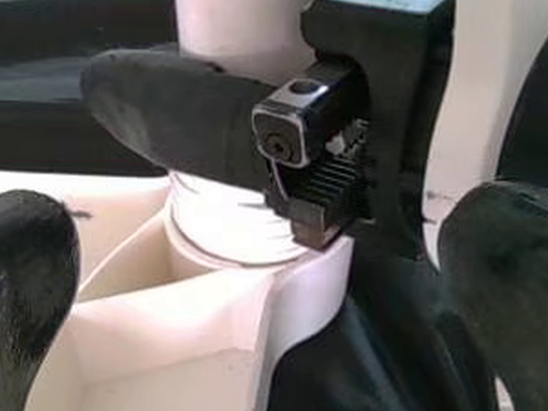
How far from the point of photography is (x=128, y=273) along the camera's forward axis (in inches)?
6.80

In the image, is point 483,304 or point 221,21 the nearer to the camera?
point 483,304

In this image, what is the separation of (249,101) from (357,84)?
20 mm

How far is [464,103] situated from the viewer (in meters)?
0.120

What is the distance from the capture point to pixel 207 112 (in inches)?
5.62

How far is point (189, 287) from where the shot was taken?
162 mm

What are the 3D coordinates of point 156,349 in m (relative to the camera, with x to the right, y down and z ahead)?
(-0.027, 0.033, 0.167)

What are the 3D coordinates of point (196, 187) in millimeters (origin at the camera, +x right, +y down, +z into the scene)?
(-17, -4, 162)

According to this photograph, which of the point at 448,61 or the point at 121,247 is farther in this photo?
the point at 121,247

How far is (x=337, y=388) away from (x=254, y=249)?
0.041 metres

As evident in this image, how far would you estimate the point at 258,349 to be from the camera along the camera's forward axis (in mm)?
169

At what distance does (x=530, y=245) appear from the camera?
81mm

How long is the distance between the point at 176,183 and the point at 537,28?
8.4 cm

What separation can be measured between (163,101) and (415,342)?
9.2 cm

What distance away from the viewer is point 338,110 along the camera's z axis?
0.419 ft

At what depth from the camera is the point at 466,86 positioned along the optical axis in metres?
0.119

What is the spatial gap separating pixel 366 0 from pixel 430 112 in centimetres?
2.2

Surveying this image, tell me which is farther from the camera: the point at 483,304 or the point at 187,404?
the point at 187,404

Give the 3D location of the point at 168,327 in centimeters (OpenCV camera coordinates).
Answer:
(-2.4, 2.7, 16.5)

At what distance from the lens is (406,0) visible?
123 mm

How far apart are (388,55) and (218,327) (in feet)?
0.248
